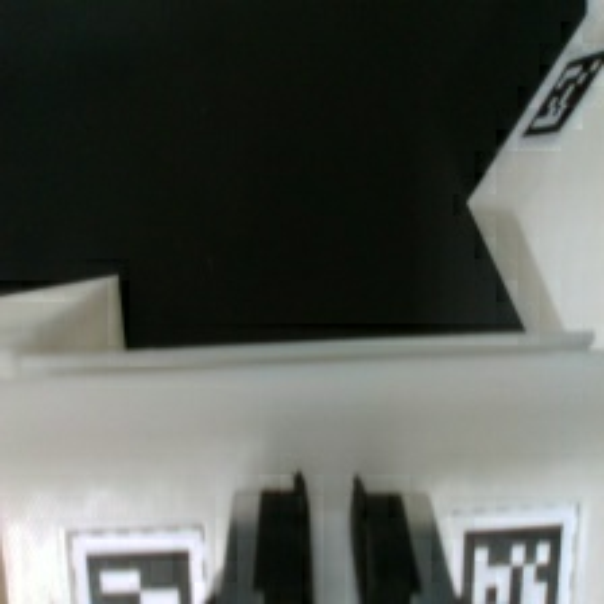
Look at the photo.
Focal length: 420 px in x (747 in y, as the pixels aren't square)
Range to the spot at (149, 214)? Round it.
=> That's 14 centimeters.
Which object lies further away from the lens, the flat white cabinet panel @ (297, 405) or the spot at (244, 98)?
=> The spot at (244, 98), by depth.
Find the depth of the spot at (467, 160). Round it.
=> Depth: 15 centimeters.
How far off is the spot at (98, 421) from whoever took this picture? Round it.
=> 8 centimeters.
